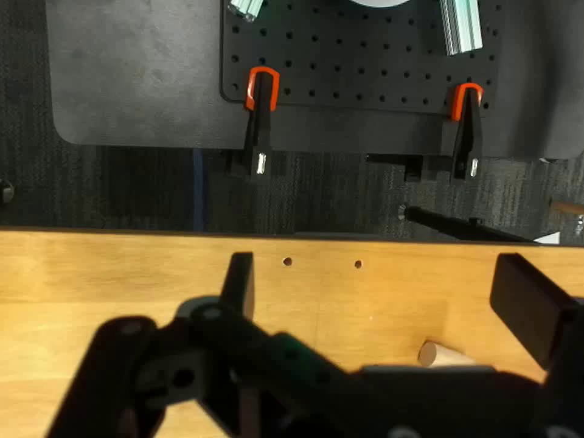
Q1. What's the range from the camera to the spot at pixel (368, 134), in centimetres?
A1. Close to 49.3 centimetres.

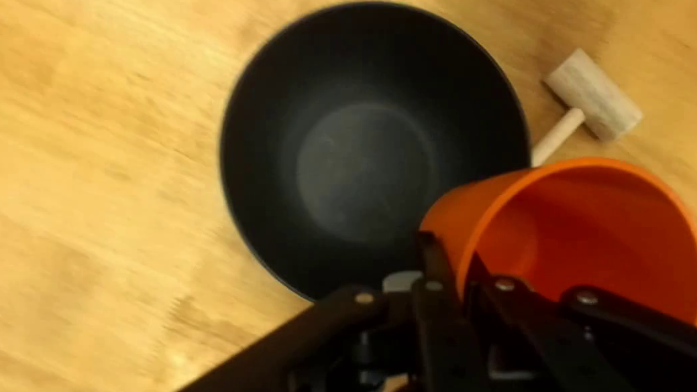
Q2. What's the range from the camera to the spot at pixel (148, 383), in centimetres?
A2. Close to 31.0 centimetres.

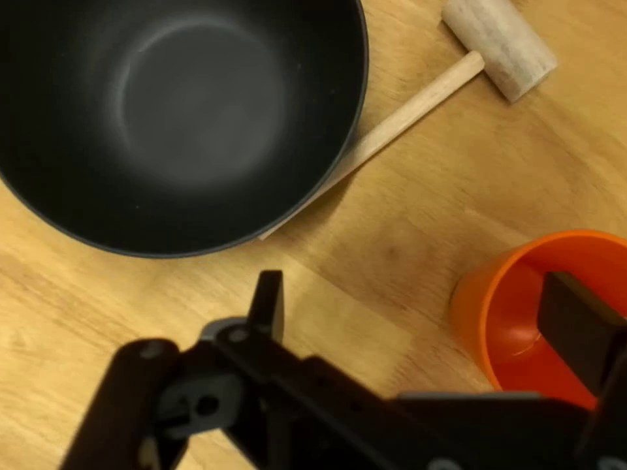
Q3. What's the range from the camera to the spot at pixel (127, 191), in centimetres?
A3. Close to 25.3 centimetres.

